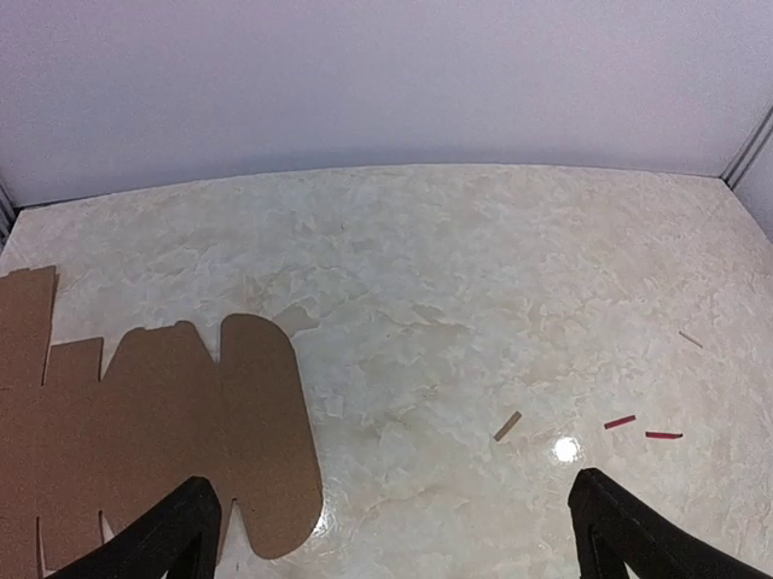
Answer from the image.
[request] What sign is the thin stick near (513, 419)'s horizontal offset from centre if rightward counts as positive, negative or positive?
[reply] positive
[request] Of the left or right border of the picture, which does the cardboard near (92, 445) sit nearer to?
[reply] left
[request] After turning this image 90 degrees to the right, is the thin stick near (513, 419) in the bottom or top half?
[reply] bottom
